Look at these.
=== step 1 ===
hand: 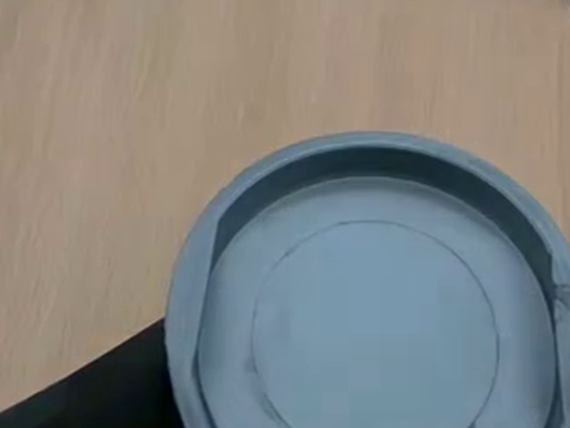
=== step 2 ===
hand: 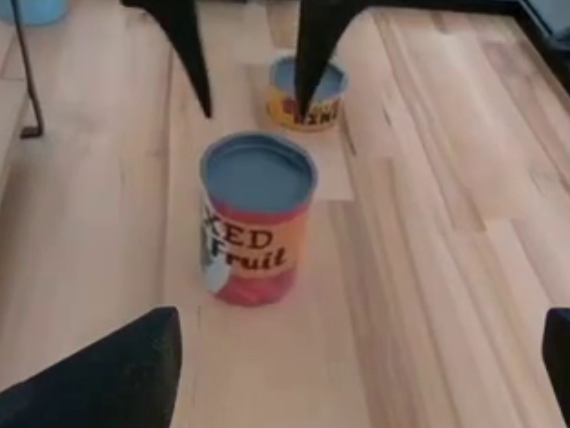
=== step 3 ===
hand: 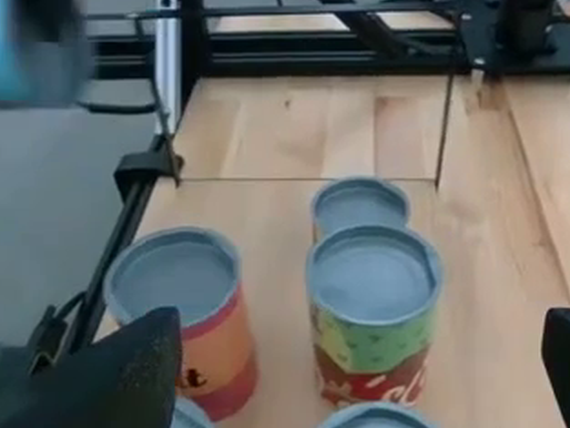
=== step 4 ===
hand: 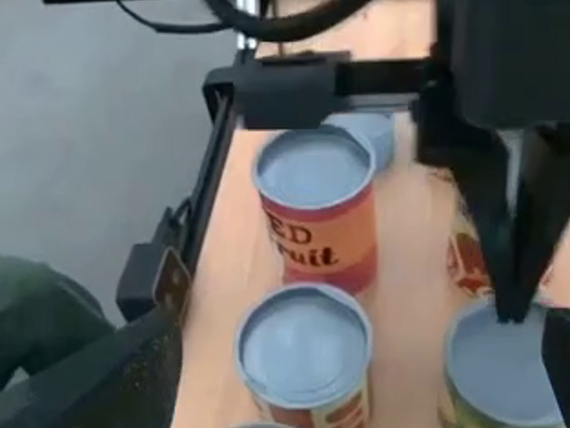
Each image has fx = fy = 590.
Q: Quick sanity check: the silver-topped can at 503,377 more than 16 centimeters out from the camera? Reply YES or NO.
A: YES
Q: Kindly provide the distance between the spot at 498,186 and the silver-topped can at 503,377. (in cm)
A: 10.3 centimeters
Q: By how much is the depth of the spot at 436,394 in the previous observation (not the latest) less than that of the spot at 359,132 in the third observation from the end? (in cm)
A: 13.6 centimeters
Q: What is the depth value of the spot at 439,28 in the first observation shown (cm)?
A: 21.0 centimeters
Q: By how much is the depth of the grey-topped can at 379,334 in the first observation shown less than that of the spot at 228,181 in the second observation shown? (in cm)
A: 22.4 centimeters
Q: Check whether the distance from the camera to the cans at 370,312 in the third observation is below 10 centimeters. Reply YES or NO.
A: NO
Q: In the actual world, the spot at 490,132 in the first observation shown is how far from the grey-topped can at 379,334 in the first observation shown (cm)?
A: 12.2 centimeters
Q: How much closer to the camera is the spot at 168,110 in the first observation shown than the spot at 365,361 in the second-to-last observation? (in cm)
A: 3.9 centimeters
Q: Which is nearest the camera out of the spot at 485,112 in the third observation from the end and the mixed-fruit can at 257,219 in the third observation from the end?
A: the mixed-fruit can at 257,219 in the third observation from the end
